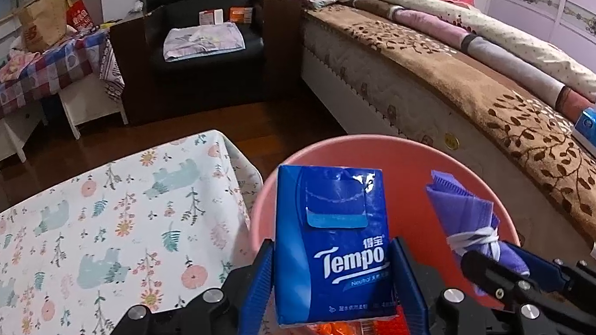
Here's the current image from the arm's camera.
The blue tissue pack at pixel (x=331, y=264) measures 0.05m across.
Between the purple cloth at pixel (x=458, y=209) and the blue tissue pack at pixel (x=331, y=264), the nearer to the camera turns out to be the blue tissue pack.
